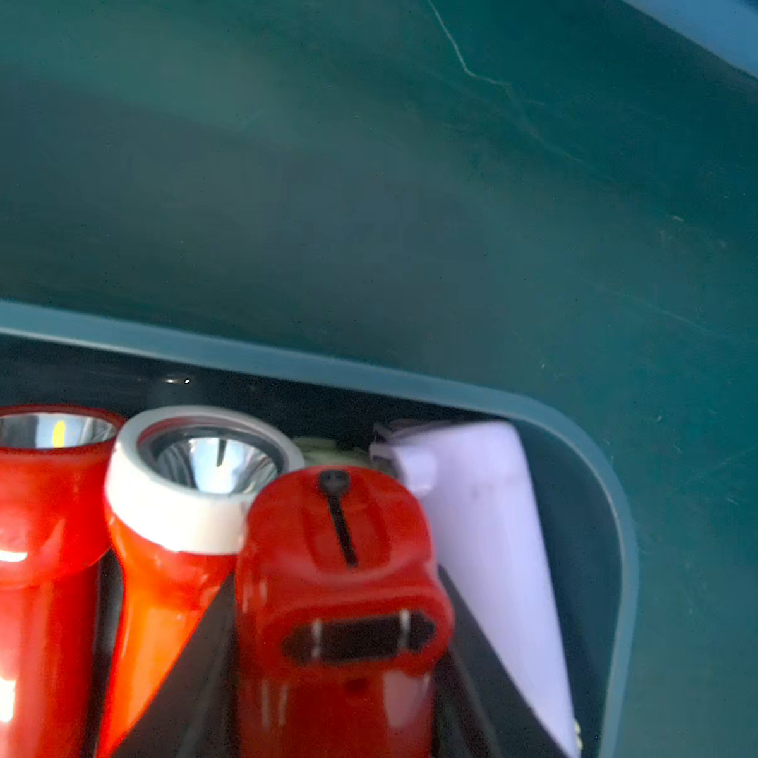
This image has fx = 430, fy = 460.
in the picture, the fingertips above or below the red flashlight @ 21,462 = below
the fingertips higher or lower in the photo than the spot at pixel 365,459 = lower
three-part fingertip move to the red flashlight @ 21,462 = left: 0.073 m, then up: 0.022 m, then forward: 0.019 m
